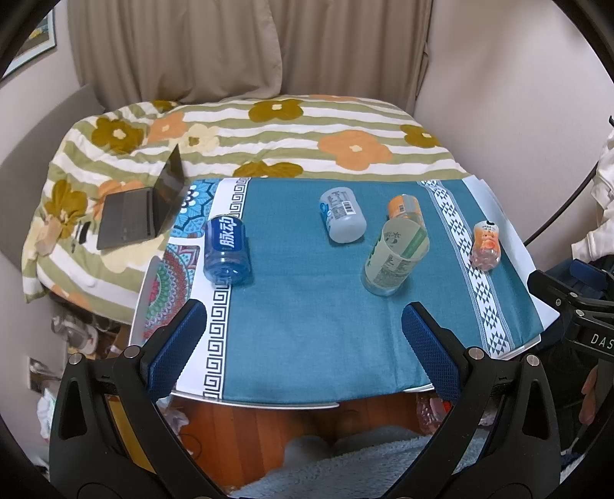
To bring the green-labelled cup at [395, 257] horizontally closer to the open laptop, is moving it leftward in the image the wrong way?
No.
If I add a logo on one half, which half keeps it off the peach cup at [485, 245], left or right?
Left.
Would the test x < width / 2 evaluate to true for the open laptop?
Yes.
